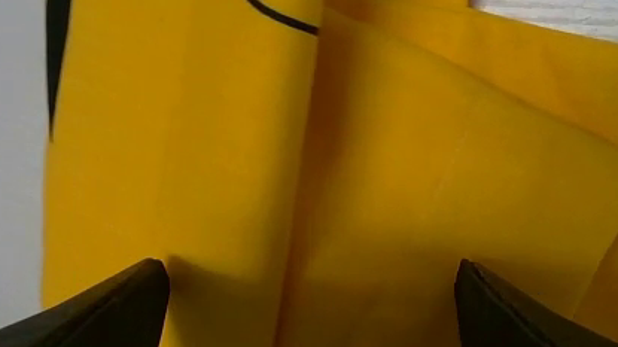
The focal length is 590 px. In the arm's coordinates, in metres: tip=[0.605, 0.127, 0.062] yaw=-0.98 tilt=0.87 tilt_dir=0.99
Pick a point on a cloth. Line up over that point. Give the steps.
Cloth: pixel (310, 173)
Going straight down, the gripper lands at: (310, 273)
Offset right in the picture ~ 0.001 m
Offset up in the picture ~ 0.026 m
Picture right, in the arm's axes = (cos(yaw), sin(yaw)) = (cos(-0.98), sin(-0.98)) = (0.557, -0.830)
Picture up, in the arm's axes = (-sin(yaw), cos(yaw)) = (0.830, 0.557)
Move = offset right * picture right + offset up * picture up = 0.001 * (0.557, -0.830) + 0.026 * (0.830, 0.557) = (0.022, 0.014) m
Goal = tip + move = (0.605, 0.127) + (0.022, 0.014) = (0.627, 0.141) m
Length of the move = sqrt(0.022**2 + 0.014**2) = 0.026 m
Lined up already (within 0.02 m)? 0.026 >= 0.02, so no
